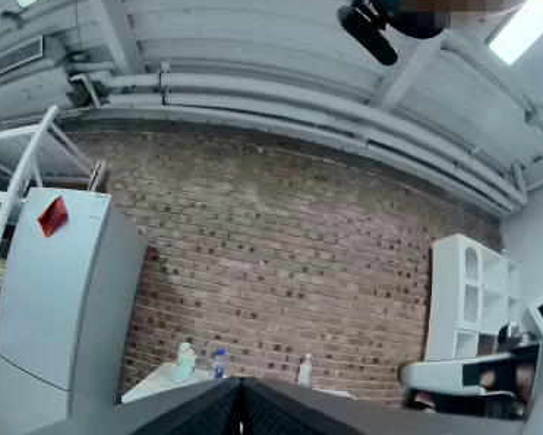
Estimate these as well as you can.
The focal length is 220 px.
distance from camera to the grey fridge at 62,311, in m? 0.58 m
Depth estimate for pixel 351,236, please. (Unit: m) 1.61 m
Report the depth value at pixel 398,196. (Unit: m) 1.85 m
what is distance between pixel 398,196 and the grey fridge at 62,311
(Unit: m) 2.35 m
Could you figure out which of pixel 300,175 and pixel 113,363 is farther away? pixel 300,175
